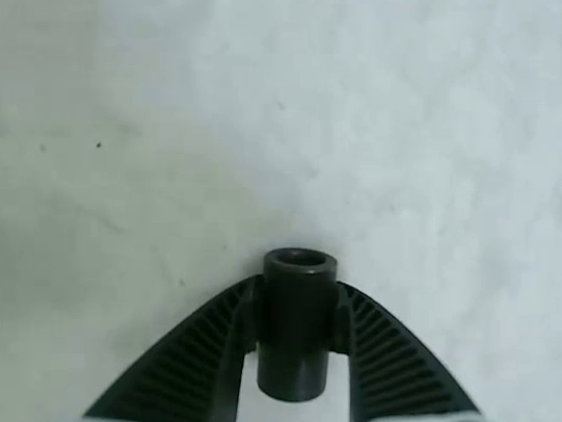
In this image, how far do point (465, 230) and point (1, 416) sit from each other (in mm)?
136

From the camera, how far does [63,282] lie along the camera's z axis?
0.12 m

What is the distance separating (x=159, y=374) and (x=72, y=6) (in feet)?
0.27

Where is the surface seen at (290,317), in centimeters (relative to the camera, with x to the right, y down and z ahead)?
(0.2, 2.5, 11.1)

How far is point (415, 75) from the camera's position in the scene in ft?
0.36

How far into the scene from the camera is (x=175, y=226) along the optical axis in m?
0.12

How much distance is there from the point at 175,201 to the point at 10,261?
45 mm

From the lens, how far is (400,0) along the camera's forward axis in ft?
0.34

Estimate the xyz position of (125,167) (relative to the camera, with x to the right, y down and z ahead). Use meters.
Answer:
(-0.037, -0.010, 0.116)

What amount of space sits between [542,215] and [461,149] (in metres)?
0.03

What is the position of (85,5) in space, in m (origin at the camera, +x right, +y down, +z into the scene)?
(-0.043, -0.045, 0.108)

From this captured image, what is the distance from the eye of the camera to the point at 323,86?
11.0 cm

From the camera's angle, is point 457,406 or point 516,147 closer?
point 457,406

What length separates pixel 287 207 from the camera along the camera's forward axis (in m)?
0.12

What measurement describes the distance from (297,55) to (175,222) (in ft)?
0.16

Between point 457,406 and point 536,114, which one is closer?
point 457,406

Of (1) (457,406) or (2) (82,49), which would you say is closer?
(1) (457,406)

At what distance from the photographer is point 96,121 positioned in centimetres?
11.4

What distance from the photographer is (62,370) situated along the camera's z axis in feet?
0.43

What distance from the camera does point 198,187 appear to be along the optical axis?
11.6 centimetres

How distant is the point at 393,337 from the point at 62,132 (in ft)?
0.29
